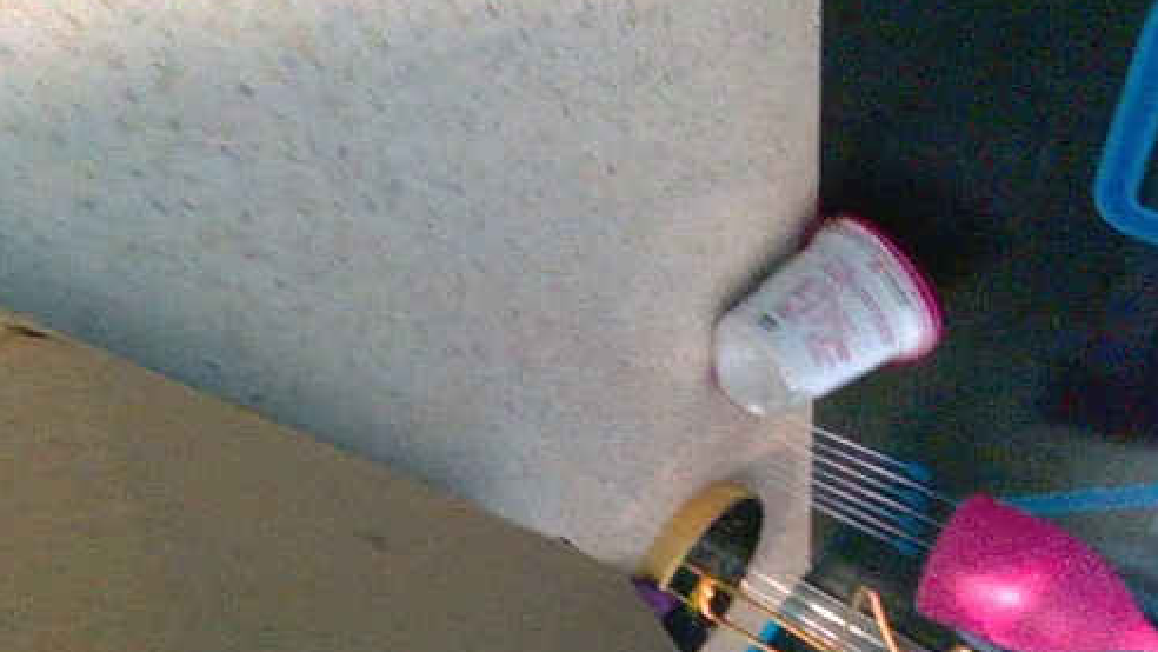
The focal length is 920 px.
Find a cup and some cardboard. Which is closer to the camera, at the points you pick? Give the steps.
Cup: pixel (848, 307), depth ≈ 50.0 cm
Cardboard: pixel (38, 556), depth ≈ 16.0 cm
Depths: 16.0 < 50.0
Answer: cardboard
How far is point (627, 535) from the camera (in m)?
0.56
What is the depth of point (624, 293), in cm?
43.7
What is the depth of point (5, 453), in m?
0.17
